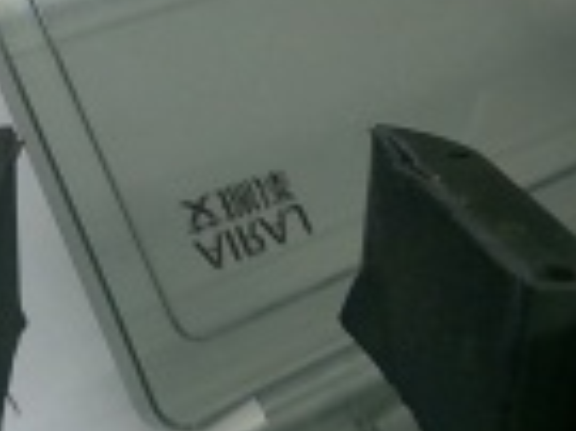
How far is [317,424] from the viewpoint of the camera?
0.206 metres

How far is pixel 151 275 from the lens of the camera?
19.7 centimetres

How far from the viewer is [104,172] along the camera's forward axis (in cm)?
20.1

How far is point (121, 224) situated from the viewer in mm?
199

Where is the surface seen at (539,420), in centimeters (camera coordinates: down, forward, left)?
(1.6, 8.1, -2.0)

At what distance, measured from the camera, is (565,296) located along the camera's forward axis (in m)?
0.077

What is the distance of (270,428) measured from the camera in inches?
7.87

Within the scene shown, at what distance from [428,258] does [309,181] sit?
13.0cm

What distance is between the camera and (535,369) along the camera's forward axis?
79mm

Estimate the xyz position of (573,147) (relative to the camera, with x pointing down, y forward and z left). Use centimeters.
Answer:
(-1.8, 25.2, -7.1)

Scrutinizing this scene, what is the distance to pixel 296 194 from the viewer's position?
218 mm

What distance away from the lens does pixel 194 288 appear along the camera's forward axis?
0.198 m

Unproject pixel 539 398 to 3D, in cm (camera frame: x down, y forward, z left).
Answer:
(1.4, 8.0, -1.9)
